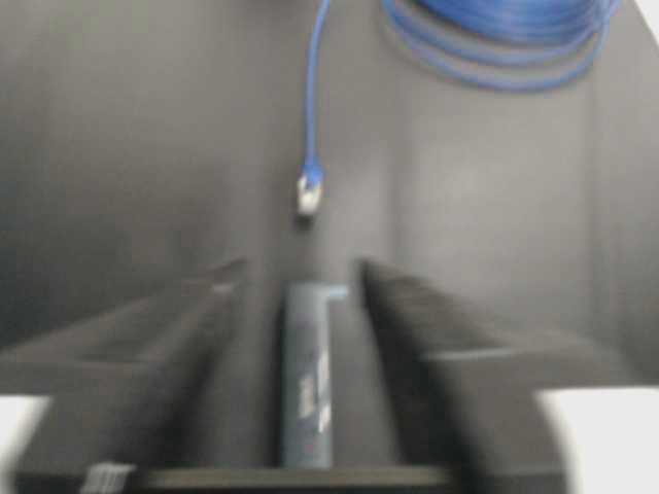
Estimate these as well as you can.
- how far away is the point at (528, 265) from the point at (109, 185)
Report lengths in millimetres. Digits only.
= 153
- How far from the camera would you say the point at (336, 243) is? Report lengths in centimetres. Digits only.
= 23.2
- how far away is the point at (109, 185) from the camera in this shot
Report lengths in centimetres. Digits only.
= 23.0
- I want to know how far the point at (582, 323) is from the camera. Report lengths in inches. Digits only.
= 9.1
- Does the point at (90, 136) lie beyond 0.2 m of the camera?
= Yes.
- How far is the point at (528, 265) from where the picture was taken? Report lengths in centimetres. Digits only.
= 23.9
